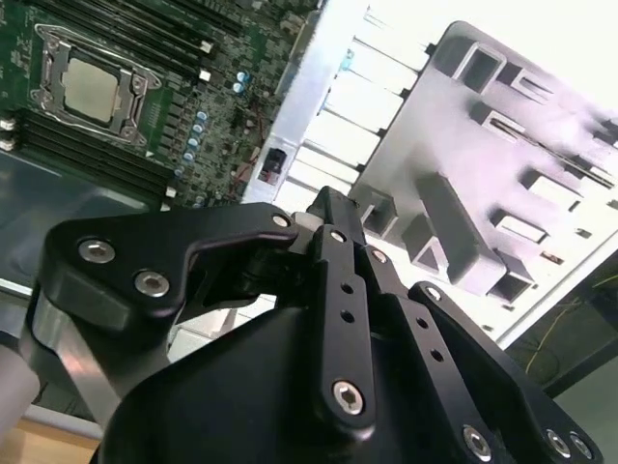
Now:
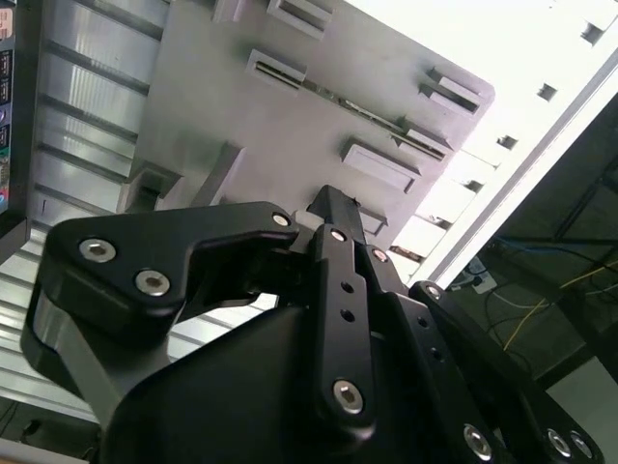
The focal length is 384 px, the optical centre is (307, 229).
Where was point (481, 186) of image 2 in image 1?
out of view
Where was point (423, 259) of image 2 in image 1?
[562, 262]
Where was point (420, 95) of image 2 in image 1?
[594, 139]
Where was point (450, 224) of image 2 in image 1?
[590, 234]
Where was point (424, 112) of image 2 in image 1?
[594, 152]
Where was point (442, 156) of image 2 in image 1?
[612, 185]
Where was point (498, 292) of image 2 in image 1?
hidden
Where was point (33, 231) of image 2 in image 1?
hidden
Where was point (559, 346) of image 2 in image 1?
[589, 343]
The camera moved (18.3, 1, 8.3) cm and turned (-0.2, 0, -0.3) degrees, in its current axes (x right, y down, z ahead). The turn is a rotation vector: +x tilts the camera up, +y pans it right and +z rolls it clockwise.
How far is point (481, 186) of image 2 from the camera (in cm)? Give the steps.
Match in image 1: out of view, so can't triangulate
Depth by eye ≈ 30.3 cm
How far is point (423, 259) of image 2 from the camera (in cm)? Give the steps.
Match in image 1: (562, 262)
Lens distortion: small
Without the rotation = (562, 262) rotated by (0.2, 0, 0.3) degrees = (562, 262)
Parallax in x = 562 − 423 = 139 px
Pixels from centre = 562 − 307 = 255 px
Depth = (focal length × move right − pixels from centre × move ahead) ÷ parallax = (384 × 18.3 − 255 × 8.3) ÷ 139 = (7027.2 − 2116.5) ÷ 139 = 4910.7 ÷ 139 = 35.3 cm
